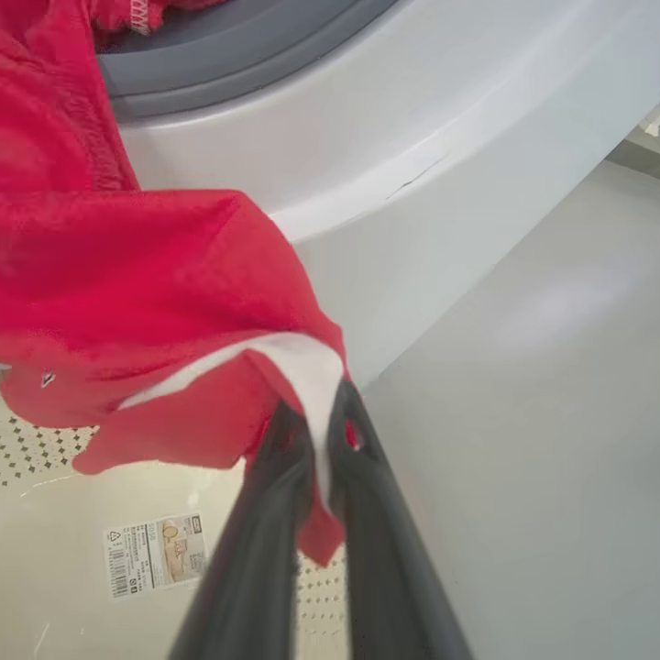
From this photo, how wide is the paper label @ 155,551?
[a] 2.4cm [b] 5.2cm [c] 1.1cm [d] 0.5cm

b

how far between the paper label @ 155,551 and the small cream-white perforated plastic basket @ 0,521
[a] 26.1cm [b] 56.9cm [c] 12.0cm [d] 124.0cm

c

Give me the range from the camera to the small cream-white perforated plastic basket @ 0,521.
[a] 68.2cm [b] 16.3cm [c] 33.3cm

c

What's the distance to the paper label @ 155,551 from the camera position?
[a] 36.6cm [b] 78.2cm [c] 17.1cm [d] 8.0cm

a

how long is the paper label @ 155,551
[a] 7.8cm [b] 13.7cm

a

